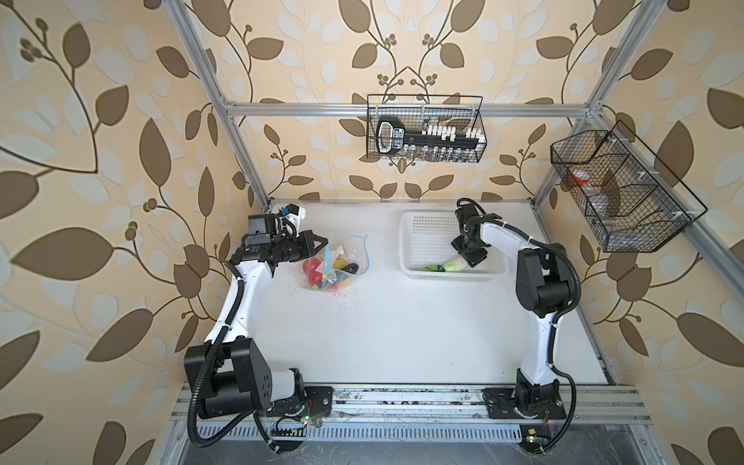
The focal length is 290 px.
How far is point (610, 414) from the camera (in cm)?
74.2
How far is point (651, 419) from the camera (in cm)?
72.9
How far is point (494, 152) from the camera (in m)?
1.063
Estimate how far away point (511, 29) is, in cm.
77.5
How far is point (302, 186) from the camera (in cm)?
120.1
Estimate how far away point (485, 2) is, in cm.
73.0
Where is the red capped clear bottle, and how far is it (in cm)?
(581, 177), 81.8 cm
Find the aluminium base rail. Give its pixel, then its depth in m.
(354, 412), 0.738 m
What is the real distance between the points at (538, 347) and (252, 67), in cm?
105.8
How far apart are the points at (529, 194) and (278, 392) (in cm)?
117.8
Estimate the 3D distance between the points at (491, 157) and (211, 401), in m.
1.077
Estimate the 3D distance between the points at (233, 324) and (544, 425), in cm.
77.6
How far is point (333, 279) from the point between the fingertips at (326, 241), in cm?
11.4
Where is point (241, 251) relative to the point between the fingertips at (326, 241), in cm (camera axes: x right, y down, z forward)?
-12.8, 1.2, -22.7
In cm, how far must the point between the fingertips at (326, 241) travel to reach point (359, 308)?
26.7
